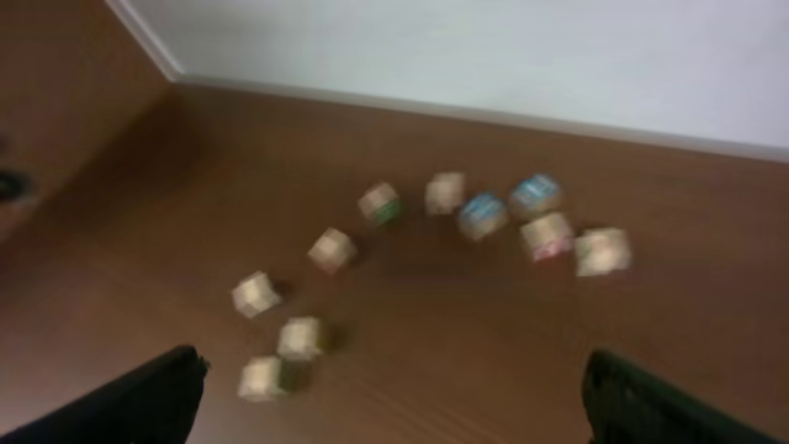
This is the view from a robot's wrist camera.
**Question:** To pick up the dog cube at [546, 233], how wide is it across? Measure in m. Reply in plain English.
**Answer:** The dog cube at [546, 233] measures 0.051 metres across.

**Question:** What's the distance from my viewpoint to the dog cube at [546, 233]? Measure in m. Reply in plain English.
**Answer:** Looking through the camera, the dog cube at [546, 233] is about 0.408 metres away.

